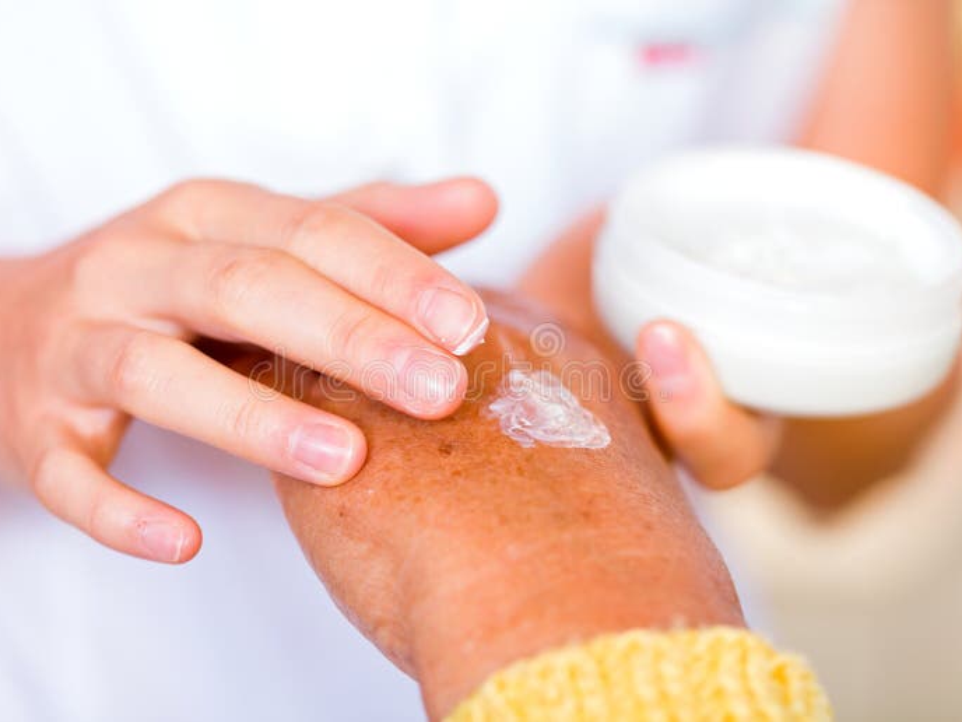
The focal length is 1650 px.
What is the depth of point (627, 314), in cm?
37.8
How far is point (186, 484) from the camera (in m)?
0.46
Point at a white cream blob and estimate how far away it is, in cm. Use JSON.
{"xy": [544, 413], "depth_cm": 34.5}
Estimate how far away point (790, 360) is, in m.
0.35
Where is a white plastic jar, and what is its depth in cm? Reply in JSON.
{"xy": [789, 277], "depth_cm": 38.0}
